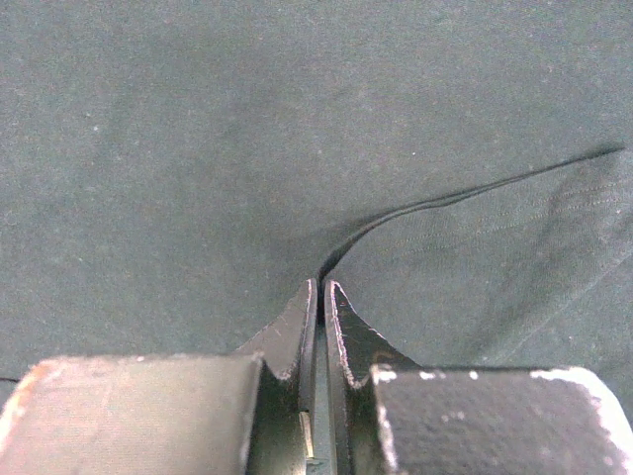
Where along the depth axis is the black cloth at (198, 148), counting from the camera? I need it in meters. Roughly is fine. 0.17 m.
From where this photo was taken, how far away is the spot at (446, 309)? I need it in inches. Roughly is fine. 8 in.
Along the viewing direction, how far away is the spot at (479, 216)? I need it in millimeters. 186 mm.
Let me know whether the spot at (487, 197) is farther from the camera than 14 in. No.
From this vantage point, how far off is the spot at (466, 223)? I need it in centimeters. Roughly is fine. 19 cm.
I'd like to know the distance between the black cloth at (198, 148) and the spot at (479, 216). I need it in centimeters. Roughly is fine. 13 cm.
